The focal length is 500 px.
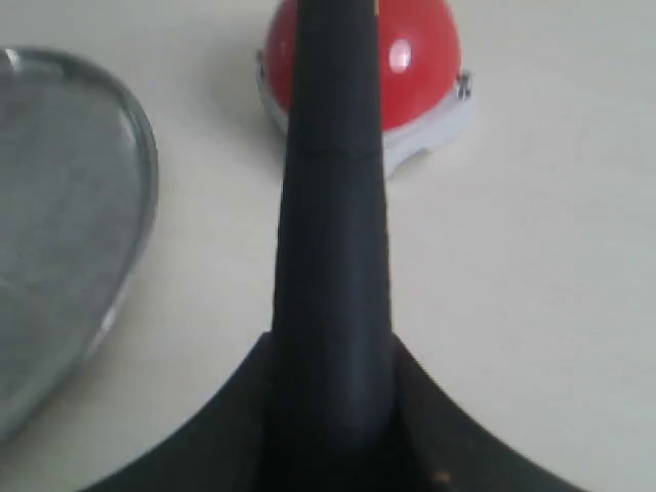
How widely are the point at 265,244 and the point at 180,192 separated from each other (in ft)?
0.198

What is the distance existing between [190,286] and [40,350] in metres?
0.072

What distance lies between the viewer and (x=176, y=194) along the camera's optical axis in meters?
0.271

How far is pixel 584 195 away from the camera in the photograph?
237 millimetres

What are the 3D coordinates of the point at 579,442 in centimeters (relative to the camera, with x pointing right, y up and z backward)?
(9.3, -8.0, -18.8)

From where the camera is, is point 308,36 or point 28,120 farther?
point 28,120

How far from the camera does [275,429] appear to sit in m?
0.075

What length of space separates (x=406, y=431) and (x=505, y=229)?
180mm

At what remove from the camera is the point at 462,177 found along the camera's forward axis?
0.251 meters

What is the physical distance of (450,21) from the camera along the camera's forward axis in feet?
0.760

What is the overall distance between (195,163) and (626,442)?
23.4 cm

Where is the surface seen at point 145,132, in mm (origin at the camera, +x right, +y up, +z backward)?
(-100, 52, -280)

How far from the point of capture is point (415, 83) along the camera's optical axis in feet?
0.714

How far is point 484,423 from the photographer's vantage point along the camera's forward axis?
195 mm

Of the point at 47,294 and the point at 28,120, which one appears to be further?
the point at 28,120

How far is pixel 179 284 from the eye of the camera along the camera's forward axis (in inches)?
9.61

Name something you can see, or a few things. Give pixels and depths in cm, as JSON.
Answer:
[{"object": "handle", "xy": [333, 205], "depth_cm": 8.3}, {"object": "red dome", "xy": [420, 52], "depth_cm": 21.6}]

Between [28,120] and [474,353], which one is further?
[28,120]
